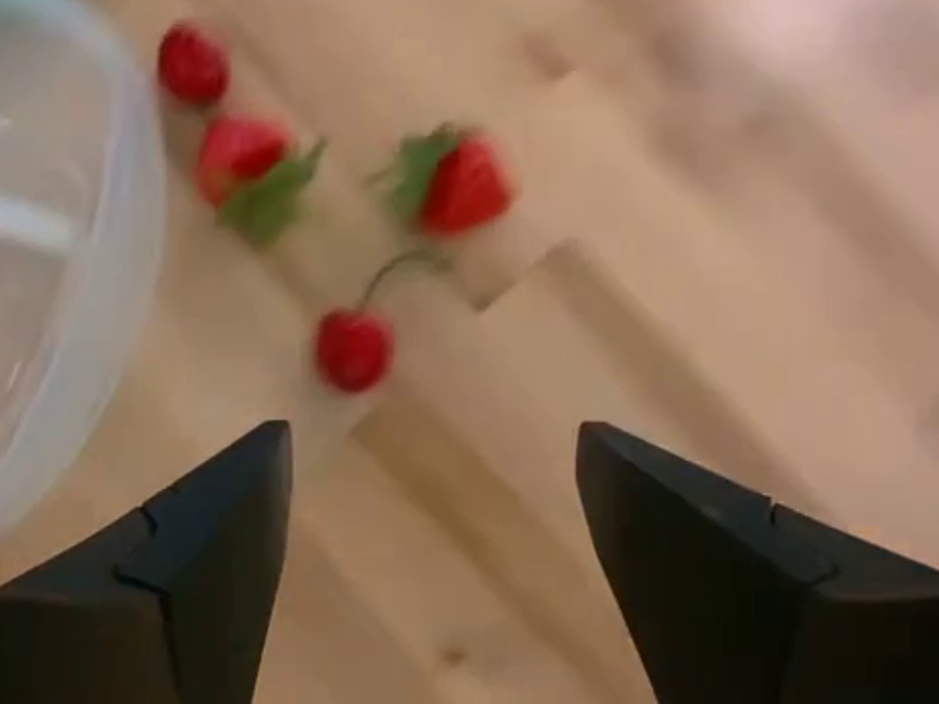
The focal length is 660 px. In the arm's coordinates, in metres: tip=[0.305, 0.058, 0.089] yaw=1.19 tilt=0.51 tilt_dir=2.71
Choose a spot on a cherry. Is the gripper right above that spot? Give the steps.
Cherry: at (351, 349)
Spot straight below the gripper: (415, 447)
Offset right in the picture ~ -0.020 m
Offset up in the picture ~ 0.029 m
Picture right, in the arm's axes = (cos(yaw), sin(yaw)) = (cos(1.19), sin(1.19)) = (0.372, 0.928)
Picture up, in the arm's axes = (-sin(yaw), cos(yaw)) = (-0.928, 0.372)
Move = offset right * picture right + offset up * picture up = -0.020 * (0.372, 0.928) + 0.029 * (-0.928, 0.372) = (-0.034, -0.008) m
Goal = tip + move = (0.305, 0.058) + (-0.034, -0.008) = (0.271, 0.050) m
Distance to move = sqrt((-0.034)**2 + (-0.008)**2) = 0.035 m
Lined up (within 0.02 m)? 0.035 >= 0.02, so no
